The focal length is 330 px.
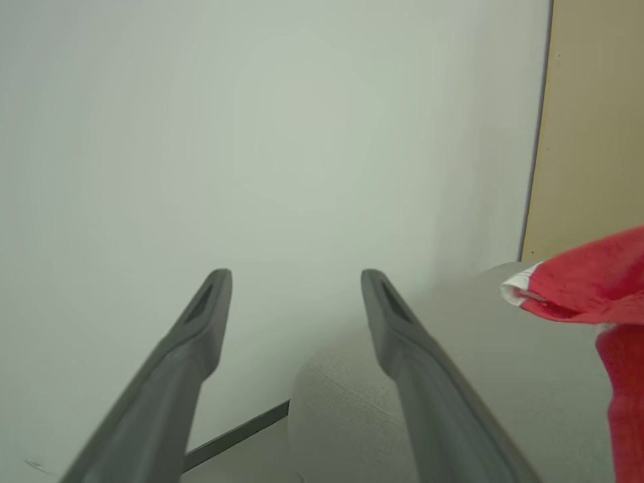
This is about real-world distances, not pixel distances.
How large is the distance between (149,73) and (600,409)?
884mm

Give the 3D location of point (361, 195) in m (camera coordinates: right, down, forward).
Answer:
(0.113, -0.133, 0.964)

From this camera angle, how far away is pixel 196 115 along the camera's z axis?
2.088 ft

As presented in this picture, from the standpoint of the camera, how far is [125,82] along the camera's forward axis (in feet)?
1.811

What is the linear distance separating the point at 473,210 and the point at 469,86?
48.6 cm

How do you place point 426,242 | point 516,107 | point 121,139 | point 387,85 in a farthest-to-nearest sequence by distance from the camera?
point 516,107, point 426,242, point 387,85, point 121,139

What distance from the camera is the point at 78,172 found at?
52.9cm

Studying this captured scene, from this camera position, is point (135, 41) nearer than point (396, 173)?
Yes

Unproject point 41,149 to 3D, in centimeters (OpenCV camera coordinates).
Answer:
(-45.0, -14.8, 49.1)

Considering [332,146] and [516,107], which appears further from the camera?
[516,107]

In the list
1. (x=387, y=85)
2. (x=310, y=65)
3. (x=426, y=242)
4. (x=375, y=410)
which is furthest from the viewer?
(x=426, y=242)

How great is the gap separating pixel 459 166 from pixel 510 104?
1.478 feet

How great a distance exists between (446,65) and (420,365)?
1268 millimetres

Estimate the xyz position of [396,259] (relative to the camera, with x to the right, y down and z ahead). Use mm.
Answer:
(249, 64, 1117)

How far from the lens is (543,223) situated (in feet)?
4.949

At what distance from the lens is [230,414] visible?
0.795 meters

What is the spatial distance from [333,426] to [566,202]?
4.783 ft

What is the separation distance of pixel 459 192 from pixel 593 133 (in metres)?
0.605

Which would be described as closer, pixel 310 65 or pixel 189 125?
pixel 189 125

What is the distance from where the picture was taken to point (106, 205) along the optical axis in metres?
0.564

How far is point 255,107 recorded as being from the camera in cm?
71.1

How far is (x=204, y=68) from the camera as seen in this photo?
63.0cm

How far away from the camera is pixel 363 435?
0.479m
